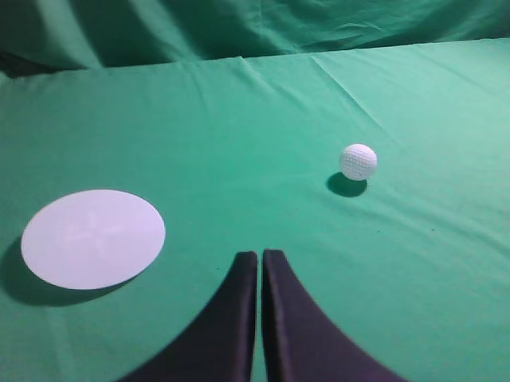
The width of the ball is 36 mm.
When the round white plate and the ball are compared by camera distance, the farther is the ball.
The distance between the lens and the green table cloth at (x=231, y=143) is 461 mm.
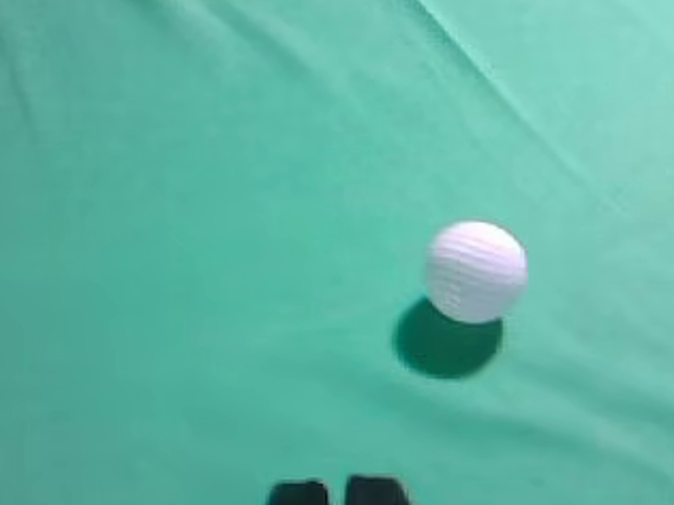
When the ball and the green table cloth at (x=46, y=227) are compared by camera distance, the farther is the green table cloth.
